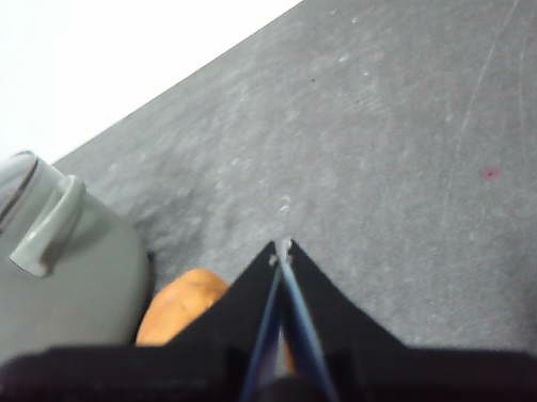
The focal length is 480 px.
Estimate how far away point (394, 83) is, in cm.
41.1
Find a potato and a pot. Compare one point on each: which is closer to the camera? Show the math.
Potato: at (178, 304), depth: about 25.5 cm
Pot: at (28, 300), depth: about 30.2 cm
Comparison: 25.5 < 30.2
Closer: potato
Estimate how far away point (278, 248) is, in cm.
30.9
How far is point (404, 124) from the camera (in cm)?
36.2
